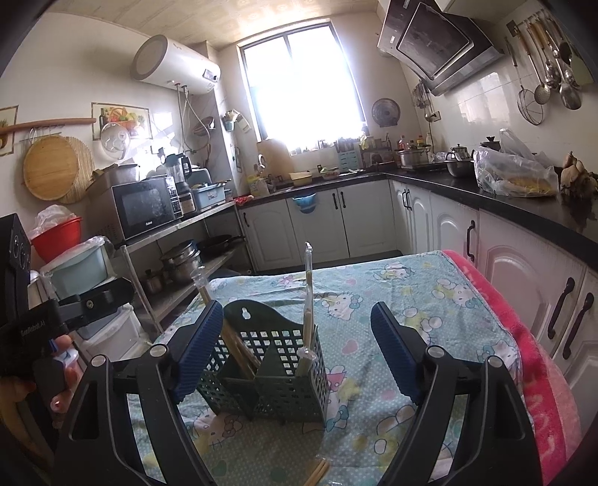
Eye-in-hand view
### Compute the depth of the point at <295, 152> in camera coordinates. [meters]
Approximately 2.23 metres.

### is the point at <328, 133> nearer to camera compared to the point at <150, 151>
Write 1 for yes and 0 for no.
0

### Please report the distance between the lens and the point at <240, 311>. [meters]
Approximately 0.28 metres.

